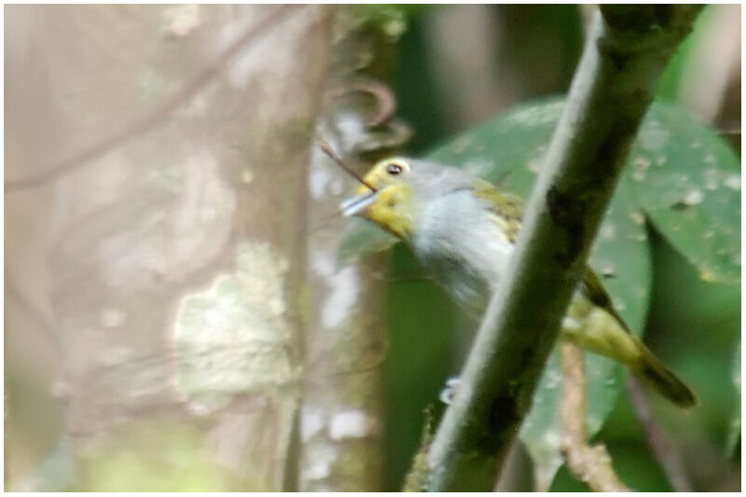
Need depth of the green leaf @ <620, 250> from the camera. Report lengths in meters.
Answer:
0.522 m
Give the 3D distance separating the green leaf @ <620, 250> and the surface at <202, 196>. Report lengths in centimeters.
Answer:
13.4 cm
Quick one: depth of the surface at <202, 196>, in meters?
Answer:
0.481 m
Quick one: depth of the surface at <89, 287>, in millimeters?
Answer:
476 mm
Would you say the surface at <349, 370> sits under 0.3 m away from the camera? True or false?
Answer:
false
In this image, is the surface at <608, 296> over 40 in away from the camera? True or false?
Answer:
false
